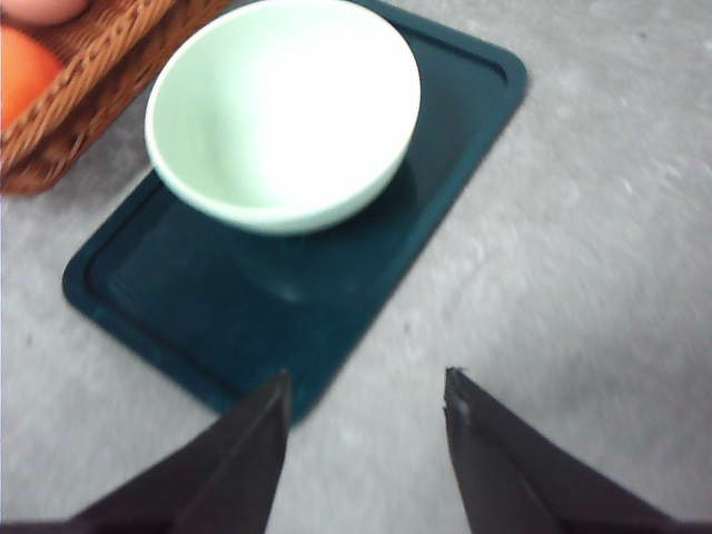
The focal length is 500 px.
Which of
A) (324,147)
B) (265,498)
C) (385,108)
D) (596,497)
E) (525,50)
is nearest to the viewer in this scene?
(596,497)

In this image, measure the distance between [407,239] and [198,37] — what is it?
5.86 inches

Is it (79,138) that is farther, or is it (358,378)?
(79,138)

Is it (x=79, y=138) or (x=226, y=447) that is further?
(x=79, y=138)

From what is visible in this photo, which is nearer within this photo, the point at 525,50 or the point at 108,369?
the point at 108,369

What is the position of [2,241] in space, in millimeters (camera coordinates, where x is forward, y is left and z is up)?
(304, 218, 14)

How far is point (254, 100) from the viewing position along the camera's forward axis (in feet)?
0.941

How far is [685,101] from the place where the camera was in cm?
29.4

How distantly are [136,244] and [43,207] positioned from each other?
73mm

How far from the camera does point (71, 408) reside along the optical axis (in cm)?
26.0

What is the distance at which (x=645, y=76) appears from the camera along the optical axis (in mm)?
303

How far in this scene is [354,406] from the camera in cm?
24.7

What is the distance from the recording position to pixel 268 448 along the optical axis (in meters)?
0.102

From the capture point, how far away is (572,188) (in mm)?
280

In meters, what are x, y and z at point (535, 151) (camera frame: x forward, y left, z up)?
(0.291, -0.098, 0.066)

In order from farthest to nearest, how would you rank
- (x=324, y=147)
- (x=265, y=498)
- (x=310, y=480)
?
(x=324, y=147) > (x=310, y=480) > (x=265, y=498)

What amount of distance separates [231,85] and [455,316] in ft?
0.572

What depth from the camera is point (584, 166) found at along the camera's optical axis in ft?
0.933

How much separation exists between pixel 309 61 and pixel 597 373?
0.727 feet

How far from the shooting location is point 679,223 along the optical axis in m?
0.266

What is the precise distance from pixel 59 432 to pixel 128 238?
0.108m

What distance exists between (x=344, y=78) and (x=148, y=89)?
5.73 inches

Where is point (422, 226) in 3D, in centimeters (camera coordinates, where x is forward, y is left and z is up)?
(27.4, -3.1, 2.1)
